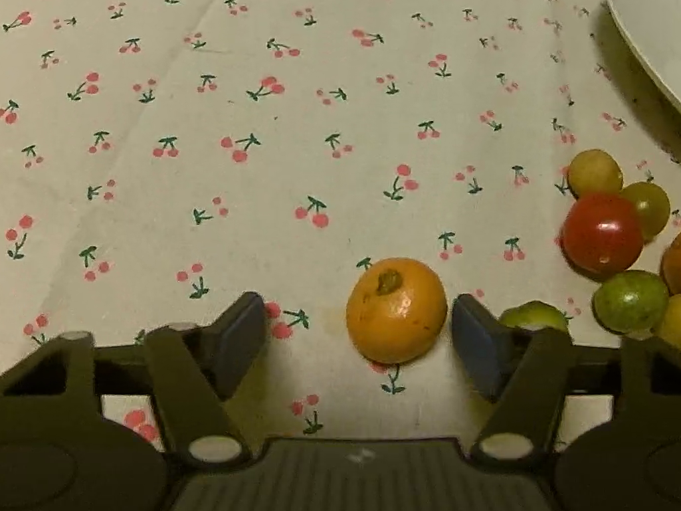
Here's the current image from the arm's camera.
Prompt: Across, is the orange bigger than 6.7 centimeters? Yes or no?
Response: no

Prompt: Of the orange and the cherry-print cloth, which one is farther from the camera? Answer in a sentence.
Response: Of the cherry-print cloth and the orange, the one with the larger depth is the cherry-print cloth.

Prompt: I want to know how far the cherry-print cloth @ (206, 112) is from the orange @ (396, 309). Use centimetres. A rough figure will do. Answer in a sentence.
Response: Measured point to point, the cherry-print cloth and the orange are 12 centimeters apart.

